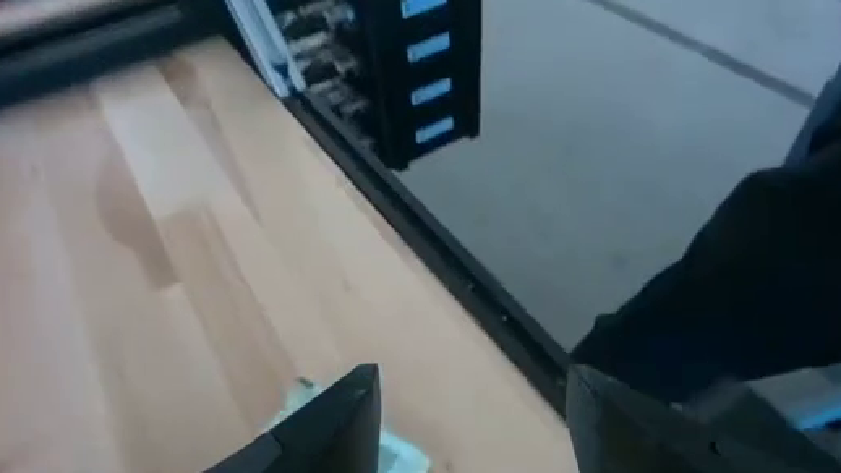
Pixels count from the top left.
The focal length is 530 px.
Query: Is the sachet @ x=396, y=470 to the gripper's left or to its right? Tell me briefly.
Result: Left!
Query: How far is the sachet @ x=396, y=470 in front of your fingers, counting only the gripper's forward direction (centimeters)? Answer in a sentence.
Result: That'd be 4.8 cm.
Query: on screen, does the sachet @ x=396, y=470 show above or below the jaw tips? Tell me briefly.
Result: In the image, the sachet @ x=396, y=470 is below the jaw tips.
